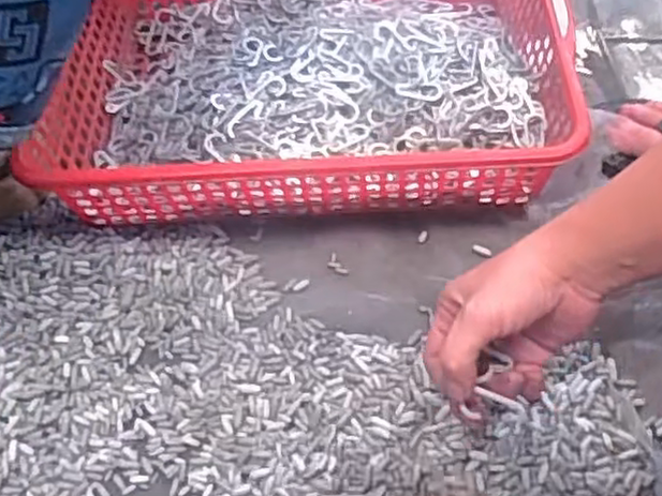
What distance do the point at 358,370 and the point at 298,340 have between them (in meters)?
0.050

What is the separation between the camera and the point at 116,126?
667mm

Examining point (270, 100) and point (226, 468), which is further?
point (270, 100)

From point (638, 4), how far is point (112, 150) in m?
0.507

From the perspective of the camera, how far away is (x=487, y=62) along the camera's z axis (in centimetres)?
59.9

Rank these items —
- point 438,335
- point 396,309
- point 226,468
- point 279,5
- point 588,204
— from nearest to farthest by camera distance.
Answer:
point 588,204 < point 438,335 < point 226,468 < point 396,309 < point 279,5

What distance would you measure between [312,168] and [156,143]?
0.168m

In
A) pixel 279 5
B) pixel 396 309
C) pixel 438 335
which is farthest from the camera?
pixel 279 5

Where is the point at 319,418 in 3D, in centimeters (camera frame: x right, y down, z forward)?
(-0.7, 11.2, 51.5)

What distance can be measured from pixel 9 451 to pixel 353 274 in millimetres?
257

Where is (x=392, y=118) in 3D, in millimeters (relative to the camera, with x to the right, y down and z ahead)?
(48, -102, 597)

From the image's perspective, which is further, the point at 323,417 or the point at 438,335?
the point at 323,417

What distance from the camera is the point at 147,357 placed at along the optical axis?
0.560 m

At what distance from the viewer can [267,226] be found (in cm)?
61.1

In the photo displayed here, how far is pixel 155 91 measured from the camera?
2.210 ft

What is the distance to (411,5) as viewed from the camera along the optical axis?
0.719 m

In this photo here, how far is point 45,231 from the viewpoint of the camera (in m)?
0.591

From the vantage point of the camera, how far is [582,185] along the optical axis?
577 millimetres

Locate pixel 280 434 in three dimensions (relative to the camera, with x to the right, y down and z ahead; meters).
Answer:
(-0.033, 0.122, 0.516)

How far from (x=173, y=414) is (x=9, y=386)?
11.0 cm

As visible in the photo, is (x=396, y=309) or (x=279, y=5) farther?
(x=279, y=5)

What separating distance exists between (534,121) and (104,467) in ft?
1.291

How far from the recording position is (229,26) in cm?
70.1
